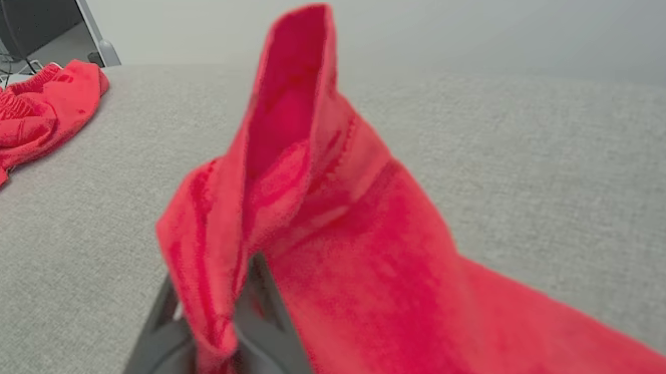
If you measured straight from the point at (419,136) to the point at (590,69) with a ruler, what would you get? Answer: 38.0 centimetres
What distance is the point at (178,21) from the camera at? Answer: 85.0 centimetres
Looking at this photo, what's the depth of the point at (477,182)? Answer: 24.4 centimetres
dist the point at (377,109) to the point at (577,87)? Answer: 11.3 centimetres
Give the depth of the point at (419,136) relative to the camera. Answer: 28.4 centimetres
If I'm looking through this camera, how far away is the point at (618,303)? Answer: 18.1 centimetres
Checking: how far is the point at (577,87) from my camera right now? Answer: 32.2 centimetres
